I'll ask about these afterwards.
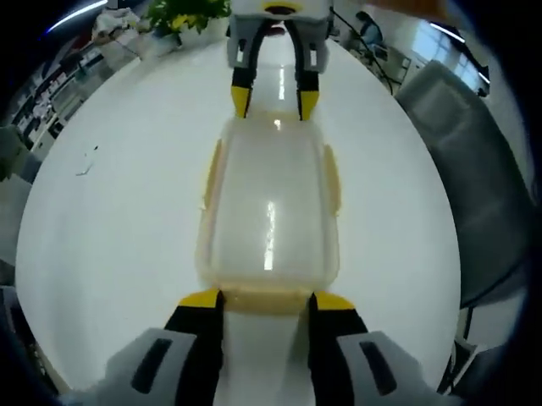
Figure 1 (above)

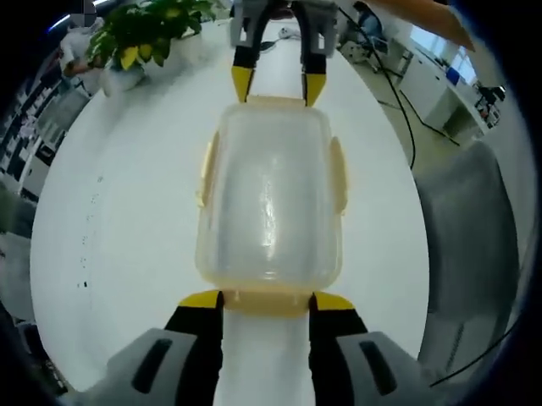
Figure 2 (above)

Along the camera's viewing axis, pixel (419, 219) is 21.0 cm out.
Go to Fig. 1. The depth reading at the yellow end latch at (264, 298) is 11.7 cm.
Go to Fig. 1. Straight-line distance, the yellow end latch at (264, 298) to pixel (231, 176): 10.8 cm.
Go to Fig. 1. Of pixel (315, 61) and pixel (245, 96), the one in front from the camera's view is pixel (315, 61).
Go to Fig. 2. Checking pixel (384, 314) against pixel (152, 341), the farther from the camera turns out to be pixel (384, 314).
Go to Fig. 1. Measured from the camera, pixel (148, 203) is 15.4 cm away.
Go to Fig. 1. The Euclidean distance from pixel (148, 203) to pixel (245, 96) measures 15.1 cm.
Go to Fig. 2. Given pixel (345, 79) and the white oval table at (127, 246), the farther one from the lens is pixel (345, 79).
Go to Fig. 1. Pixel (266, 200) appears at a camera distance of 15.0 cm.
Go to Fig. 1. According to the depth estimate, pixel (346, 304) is 8.2 cm from the camera.
